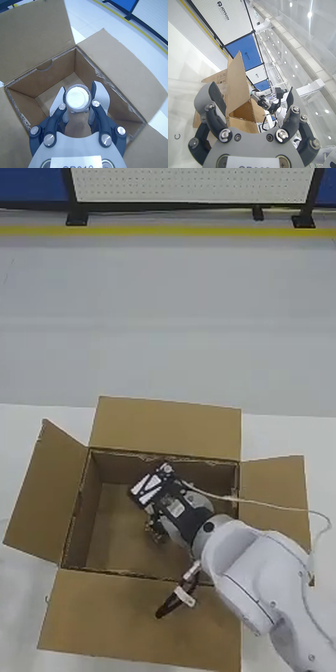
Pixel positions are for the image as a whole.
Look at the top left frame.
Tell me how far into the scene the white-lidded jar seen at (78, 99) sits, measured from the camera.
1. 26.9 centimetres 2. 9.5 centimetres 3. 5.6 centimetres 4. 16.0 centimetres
2
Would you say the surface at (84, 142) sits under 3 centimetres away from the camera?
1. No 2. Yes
1
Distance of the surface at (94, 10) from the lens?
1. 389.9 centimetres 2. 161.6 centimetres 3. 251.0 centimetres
2
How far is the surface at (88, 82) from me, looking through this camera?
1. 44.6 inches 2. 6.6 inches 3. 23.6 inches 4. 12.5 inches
4
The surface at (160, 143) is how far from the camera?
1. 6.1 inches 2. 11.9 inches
1
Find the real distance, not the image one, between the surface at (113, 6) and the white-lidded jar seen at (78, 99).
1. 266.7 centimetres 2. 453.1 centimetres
1
